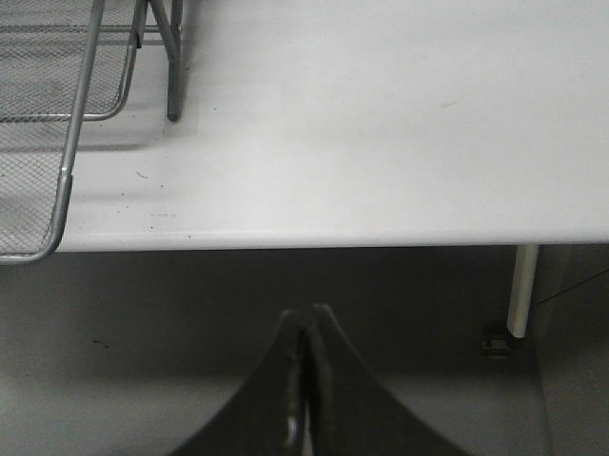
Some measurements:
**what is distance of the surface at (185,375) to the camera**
104.5 cm

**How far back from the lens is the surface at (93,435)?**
100.8 cm

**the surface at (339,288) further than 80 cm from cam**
yes

